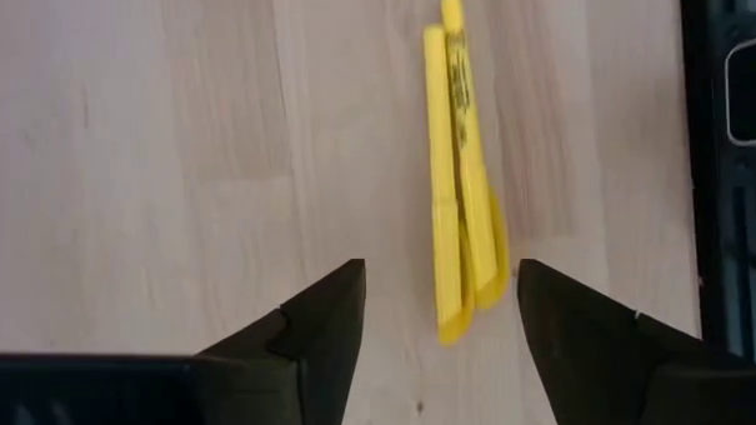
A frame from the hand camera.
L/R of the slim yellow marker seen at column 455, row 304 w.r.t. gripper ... Right
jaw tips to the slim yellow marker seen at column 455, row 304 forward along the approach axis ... 0.057 meters
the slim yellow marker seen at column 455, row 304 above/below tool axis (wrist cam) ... Down: 0.045 meters
